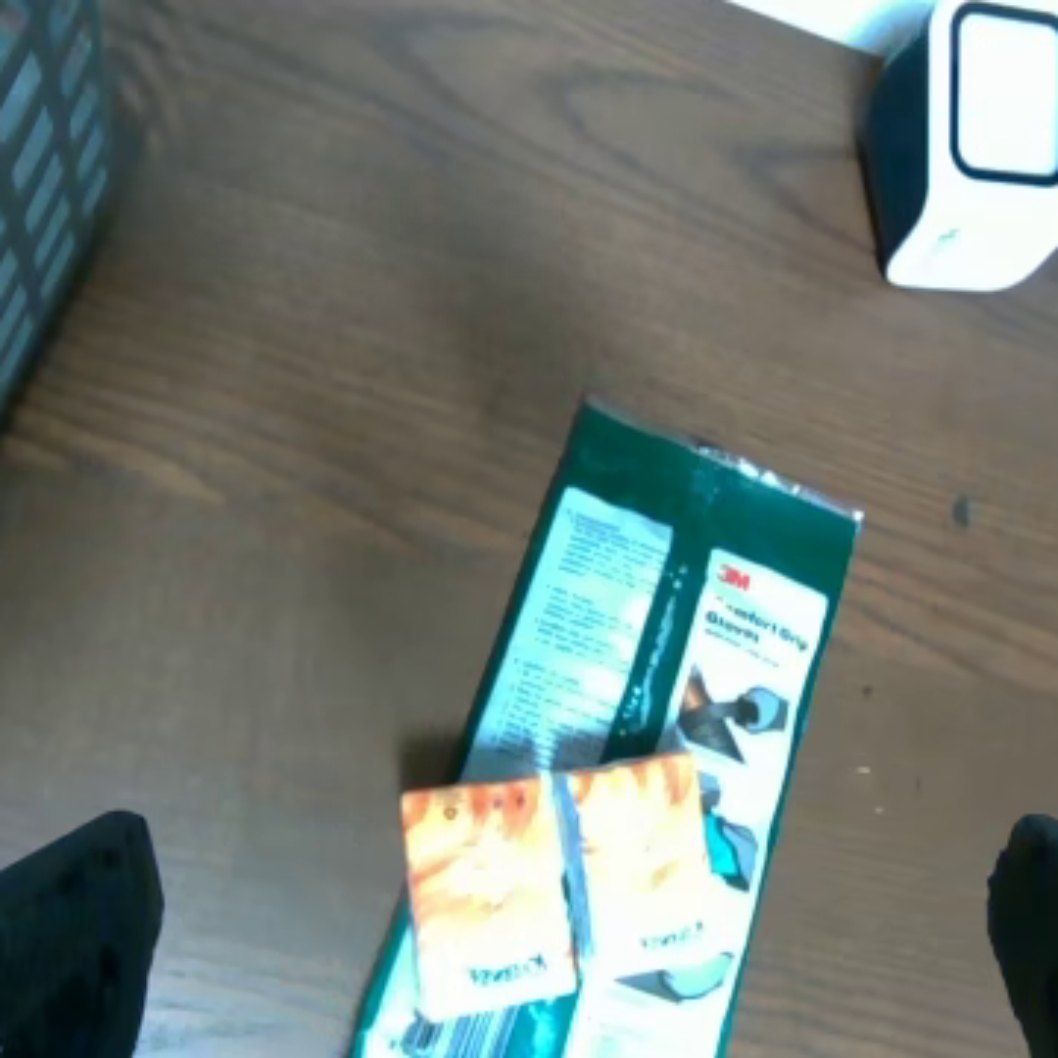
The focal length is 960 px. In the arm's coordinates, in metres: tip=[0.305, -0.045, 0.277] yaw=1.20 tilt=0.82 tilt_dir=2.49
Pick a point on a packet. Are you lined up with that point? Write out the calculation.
Packet: pixel (662, 636)
Spot straight below the gripper: (347, 852)
Offset right in the picture ≈ 0.123 m
Offset up in the picture ≈ 0.087 m
Picture right, in the arm's axes = (cos(yaw), sin(yaw)) = (cos(1.20), sin(1.20)) = (0.362, 0.932)
Picture up, in the arm's axes = (-sin(yaw), cos(yaw)) = (-0.932, 0.362)
Move = offset right × picture right + offset up × picture up = 0.123 × (0.362, 0.932) + 0.087 × (-0.932, 0.362) = (-0.037, 0.146) m
Target = tip + move = (0.305, -0.045) + (-0.037, 0.146) = (0.268, 0.101) m
Length of the move = √((-0.037)² + 0.146²) = 0.151 m
Lined up (within 0.02 m)? 0.151 ≥ 0.02, so no
